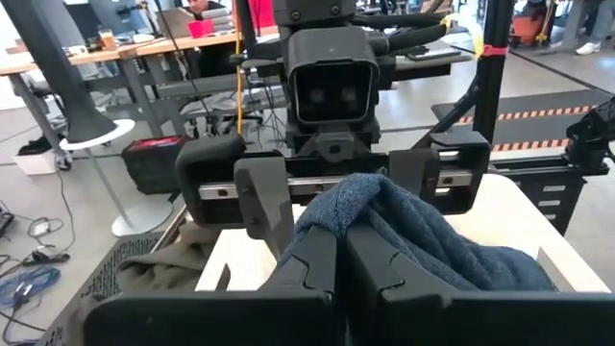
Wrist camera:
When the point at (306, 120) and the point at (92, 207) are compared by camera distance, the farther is the point at (92, 207).
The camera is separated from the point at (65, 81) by 6 ft.
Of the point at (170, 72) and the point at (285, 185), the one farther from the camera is the point at (170, 72).
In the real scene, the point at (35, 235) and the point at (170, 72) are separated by 6 ft, point to point.
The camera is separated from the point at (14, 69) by 9 ft.
